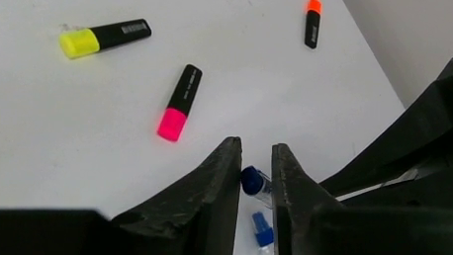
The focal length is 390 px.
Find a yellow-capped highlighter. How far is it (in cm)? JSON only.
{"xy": [84, 42], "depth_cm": 41.0}
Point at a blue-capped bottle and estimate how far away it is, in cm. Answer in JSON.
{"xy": [255, 182], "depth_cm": 14.5}
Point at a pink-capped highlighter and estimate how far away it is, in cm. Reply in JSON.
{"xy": [176, 113], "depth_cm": 44.8}
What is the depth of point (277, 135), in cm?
55.5
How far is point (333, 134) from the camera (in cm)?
63.4
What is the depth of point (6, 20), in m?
0.38
